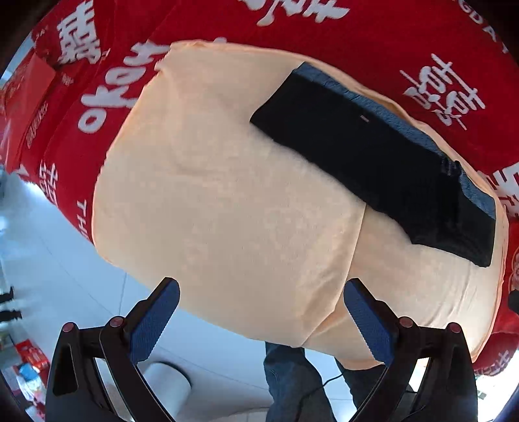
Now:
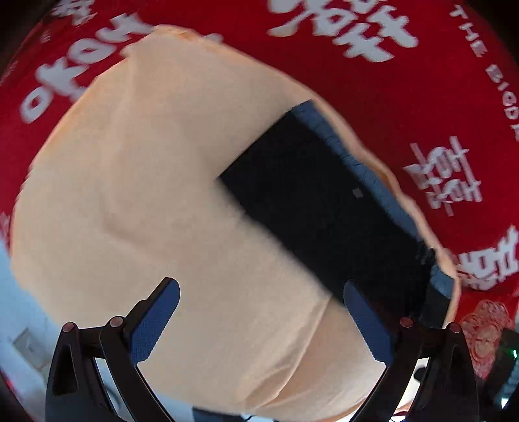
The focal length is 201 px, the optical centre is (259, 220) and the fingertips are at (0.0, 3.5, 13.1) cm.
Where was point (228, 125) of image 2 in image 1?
[250, 92]
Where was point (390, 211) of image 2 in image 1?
[402, 130]
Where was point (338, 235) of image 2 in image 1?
[356, 150]
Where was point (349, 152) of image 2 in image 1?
[346, 89]
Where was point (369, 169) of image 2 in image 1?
[369, 98]
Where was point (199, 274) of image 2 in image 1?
[250, 188]
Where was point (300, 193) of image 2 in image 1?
[315, 123]
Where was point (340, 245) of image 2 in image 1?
[360, 158]
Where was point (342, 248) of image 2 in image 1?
[362, 159]
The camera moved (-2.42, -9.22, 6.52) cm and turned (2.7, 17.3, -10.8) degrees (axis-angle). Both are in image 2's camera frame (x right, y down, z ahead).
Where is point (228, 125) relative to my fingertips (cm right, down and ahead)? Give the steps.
Match in image 1: (250, 92)
Lens distortion: too large to triangulate
Depth ≈ 21.7 cm
Right of the camera ≈ -3.7 cm
Down from the camera ≈ -11.3 cm
Offset = (right, down, depth) − fingertips = (-3.7, -11.3, 21.7) − (0.0, 3.5, 13.1) = (-3.7, -14.8, 8.6) cm
Between the fingers? no
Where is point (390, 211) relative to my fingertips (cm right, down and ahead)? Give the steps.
Match in image 1: (402, 130)
Lens distortion: too large to triangulate
Depth ≈ 27.7 cm
Right of the camera ≈ 21.3 cm
Down from the camera ≈ -1.5 cm
Offset = (right, down, depth) − fingertips = (21.3, -1.5, 27.7) − (0.0, 3.5, 13.1) = (21.3, -5.0, 14.6) cm
Between the fingers? no
